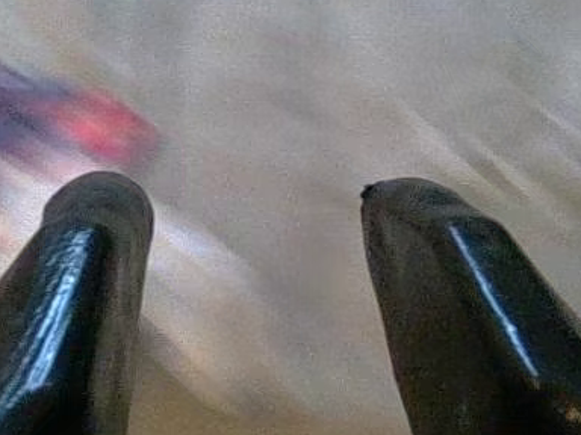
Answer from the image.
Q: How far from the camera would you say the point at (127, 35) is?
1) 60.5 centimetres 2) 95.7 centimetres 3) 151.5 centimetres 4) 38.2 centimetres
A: 4
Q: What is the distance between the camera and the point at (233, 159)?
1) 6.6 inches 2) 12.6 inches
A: 2
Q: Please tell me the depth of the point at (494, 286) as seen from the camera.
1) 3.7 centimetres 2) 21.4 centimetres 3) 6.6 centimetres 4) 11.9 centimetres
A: 3
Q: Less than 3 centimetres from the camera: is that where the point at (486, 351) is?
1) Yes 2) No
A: 2
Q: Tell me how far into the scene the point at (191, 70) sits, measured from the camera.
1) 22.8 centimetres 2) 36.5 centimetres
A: 2
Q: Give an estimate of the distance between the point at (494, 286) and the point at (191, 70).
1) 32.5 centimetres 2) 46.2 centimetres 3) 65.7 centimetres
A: 1
